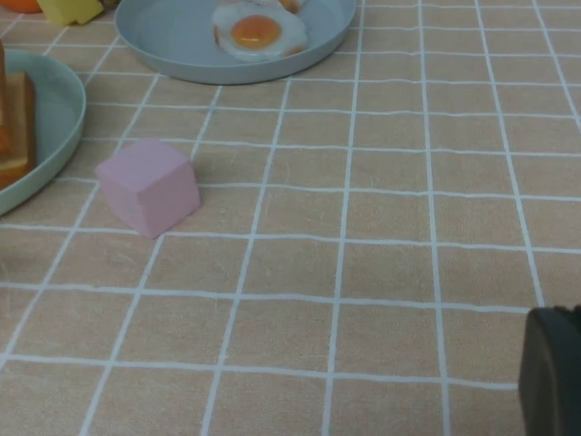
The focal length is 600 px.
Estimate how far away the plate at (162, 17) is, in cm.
46.0
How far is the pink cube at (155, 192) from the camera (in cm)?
31.6
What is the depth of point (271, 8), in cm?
48.2
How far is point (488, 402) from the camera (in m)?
0.25
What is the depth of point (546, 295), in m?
0.29
